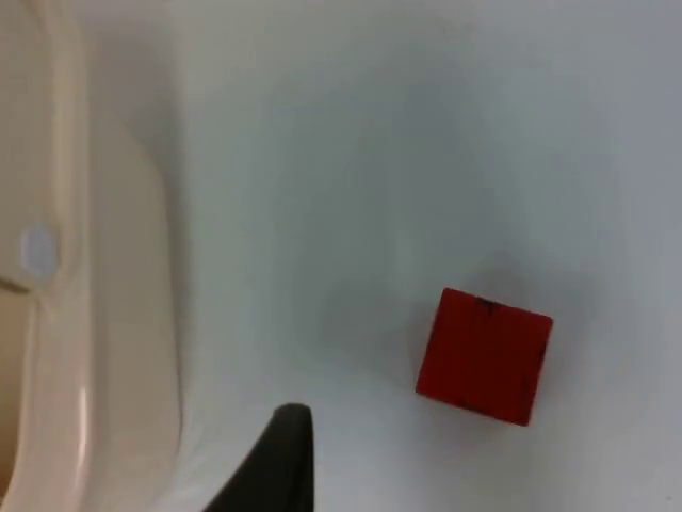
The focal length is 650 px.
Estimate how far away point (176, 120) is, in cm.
38.0
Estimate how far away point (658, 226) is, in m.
0.335
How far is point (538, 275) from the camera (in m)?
0.336
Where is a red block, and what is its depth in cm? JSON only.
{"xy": [485, 357], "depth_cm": 28.1}
